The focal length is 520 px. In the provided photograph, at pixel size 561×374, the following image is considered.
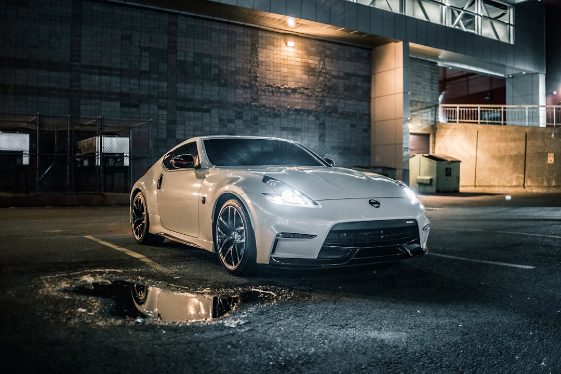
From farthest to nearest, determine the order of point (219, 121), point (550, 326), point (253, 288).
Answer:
point (219, 121) → point (253, 288) → point (550, 326)

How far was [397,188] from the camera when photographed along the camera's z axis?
17.0 ft

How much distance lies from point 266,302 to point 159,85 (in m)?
16.2

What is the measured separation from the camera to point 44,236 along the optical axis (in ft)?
25.0

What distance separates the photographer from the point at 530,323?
3.39 meters

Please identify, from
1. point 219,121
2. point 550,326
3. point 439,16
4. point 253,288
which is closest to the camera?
point 550,326

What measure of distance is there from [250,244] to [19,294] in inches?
73.2

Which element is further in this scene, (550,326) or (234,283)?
(234,283)

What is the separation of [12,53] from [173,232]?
541 inches

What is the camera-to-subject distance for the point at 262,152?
604cm

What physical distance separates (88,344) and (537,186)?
88.9 ft

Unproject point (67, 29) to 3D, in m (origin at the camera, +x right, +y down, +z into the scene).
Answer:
(-7.05, -5.22, 17.20)

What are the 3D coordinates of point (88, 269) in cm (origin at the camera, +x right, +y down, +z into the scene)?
(-186, 80, 503)

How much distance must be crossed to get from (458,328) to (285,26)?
743 inches

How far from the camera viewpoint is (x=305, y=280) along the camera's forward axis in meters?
4.67

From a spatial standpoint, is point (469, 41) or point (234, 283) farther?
point (469, 41)

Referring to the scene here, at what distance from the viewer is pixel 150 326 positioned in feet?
10.6

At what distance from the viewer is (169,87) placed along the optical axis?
1895cm

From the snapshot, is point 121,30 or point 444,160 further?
point 444,160

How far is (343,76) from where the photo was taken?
2312 centimetres

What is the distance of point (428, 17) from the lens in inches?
949

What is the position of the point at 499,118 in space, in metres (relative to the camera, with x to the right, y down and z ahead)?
(11.39, -3.57, 26.94)

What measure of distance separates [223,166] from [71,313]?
2461 mm
